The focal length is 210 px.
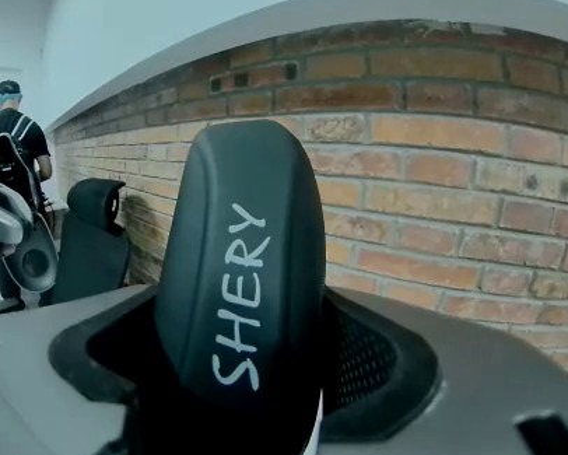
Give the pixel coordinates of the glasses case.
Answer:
(242, 290)

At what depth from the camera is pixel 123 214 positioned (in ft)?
2.522

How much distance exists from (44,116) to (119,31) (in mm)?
1635

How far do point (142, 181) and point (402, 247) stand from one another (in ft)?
2.617

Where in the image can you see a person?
[11, 147]

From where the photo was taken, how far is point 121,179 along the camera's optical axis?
71.3 centimetres

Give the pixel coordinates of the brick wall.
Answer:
(460, 161)

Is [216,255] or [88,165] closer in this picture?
[216,255]

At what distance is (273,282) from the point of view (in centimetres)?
7.1

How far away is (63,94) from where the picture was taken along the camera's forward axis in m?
0.577

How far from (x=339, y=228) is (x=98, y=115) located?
1.183m

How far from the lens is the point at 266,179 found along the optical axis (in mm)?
85

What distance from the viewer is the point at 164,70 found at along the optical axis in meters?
0.398

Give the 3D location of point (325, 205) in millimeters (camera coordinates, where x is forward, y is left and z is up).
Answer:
(414, -80, 42)

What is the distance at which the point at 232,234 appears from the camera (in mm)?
76

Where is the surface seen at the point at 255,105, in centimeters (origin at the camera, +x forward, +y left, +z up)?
(40.1, 5.4, 25.9)

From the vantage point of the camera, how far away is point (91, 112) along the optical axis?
2.381 ft

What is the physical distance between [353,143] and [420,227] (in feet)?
0.617

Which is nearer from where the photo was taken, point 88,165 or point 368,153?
point 368,153
